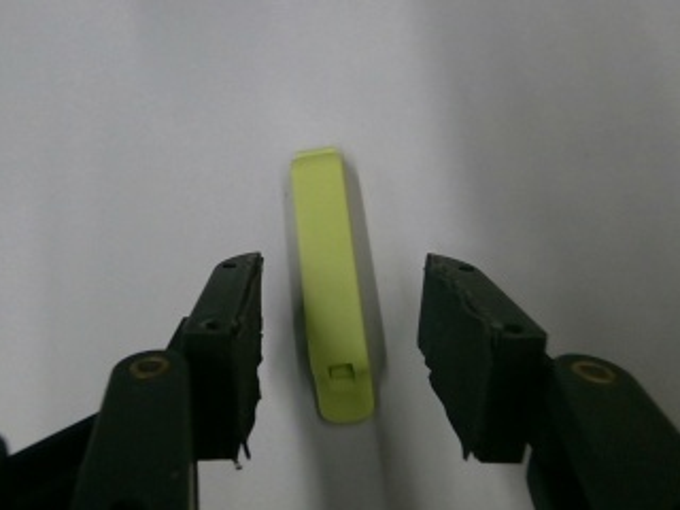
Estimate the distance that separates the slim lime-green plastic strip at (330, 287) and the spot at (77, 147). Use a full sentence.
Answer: The estimated distance from the spot at (77, 147) to the slim lime-green plastic strip at (330, 287) is 0.090 m.
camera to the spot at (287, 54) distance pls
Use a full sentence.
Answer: The spot at (287, 54) sits 0.135 m from the camera.
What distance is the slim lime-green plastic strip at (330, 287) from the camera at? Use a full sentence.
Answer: The slim lime-green plastic strip at (330, 287) lies at roughly 0.110 m from the camera.
